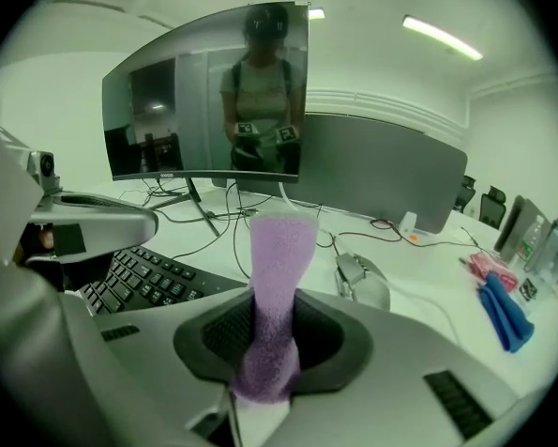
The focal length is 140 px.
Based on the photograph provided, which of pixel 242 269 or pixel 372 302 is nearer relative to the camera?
pixel 372 302

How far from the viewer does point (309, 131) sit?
30.8 centimetres

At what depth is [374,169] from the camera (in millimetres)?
297

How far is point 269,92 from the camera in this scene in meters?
0.186

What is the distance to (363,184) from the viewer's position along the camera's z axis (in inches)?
12.81

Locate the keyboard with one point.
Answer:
[144, 279]

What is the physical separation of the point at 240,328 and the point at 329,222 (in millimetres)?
308

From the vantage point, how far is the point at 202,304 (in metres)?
0.068

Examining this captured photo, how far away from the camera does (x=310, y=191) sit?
0.389m

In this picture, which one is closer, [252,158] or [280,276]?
[280,276]

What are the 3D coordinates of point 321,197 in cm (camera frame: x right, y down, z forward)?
(11.9, -7.2, 38.8)

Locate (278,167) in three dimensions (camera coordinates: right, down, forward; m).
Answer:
(-0.001, -0.104, 0.252)

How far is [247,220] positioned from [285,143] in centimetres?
18.5

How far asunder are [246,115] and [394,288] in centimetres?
37.7

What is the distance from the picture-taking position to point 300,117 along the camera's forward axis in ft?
0.669

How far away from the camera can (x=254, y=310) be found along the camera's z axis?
0.098 m

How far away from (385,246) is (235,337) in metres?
0.324

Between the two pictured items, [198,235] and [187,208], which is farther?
[187,208]
